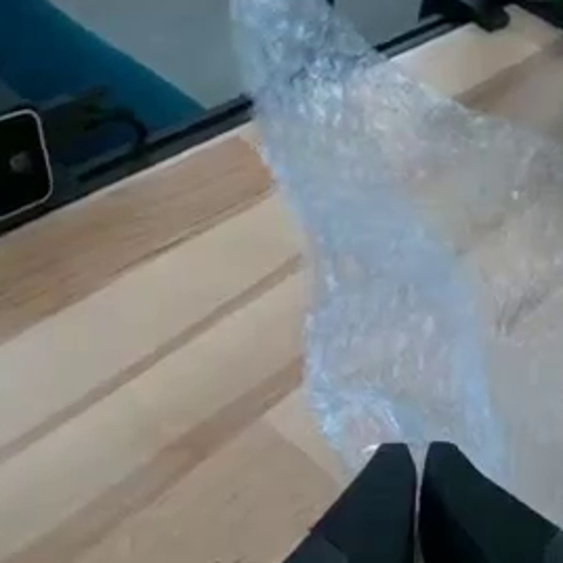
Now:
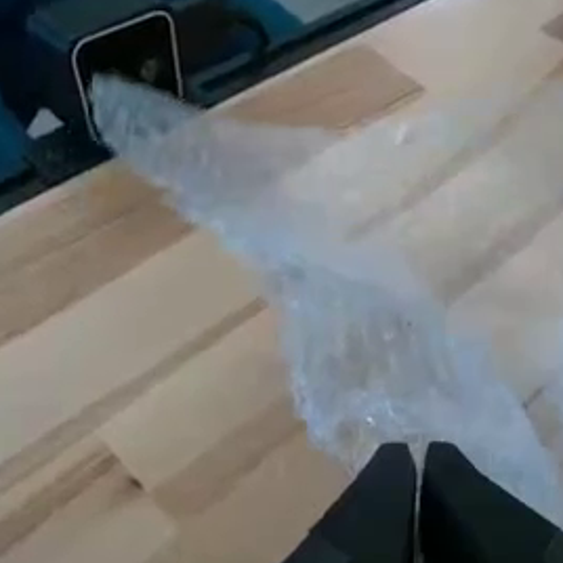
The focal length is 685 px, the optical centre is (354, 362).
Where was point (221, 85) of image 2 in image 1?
[97, 175]
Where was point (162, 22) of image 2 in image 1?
[29, 119]
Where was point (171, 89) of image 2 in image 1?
[42, 180]
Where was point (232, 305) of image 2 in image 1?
[91, 383]
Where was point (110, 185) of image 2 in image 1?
out of view
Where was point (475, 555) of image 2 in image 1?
on the gripper
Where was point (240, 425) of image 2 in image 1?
[89, 499]
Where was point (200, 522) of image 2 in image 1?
out of view
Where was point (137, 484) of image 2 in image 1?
out of view
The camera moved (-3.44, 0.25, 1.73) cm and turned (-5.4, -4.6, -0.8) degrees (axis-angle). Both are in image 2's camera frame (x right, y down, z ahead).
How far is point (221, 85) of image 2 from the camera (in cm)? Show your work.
Same point in image 1: (97, 175)
Lens distortion: small
Without the rotation = (97, 175) rotated by (5.4, 4.6, 0.8) degrees = (154, 106)
Parallax in x = 154 - 221 = -67 px
Pixels from centre = 154 - 354 = -200 px
Depth = (focal length · move right - pixels from centre · move ahead) / parallax = (685 · (-3.44) - (-200) · 1.73) / (-67) = (-2356.4 - (-346)) / (-67) = -2010.4 / (-67) = 30.0 cm
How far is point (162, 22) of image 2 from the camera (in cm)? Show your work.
Same point in image 1: (29, 119)
Lens distortion: small
Without the rotation = (29, 119) rotated by (5.4, 4.6, 0.8) degrees = (87, 49)
Parallax in x = 87 - 162 = -75 px
Pixels from centre = 87 - 354 = -267 px
Depth = (focal length · move right - pixels from centre · move ahead) / parallax = (685 · (-3.44) - (-267) · 1.73) / (-75) = (-2356.4 - (-461.91)) / (-75) = -1894.49 / (-75) = 25.3 cm
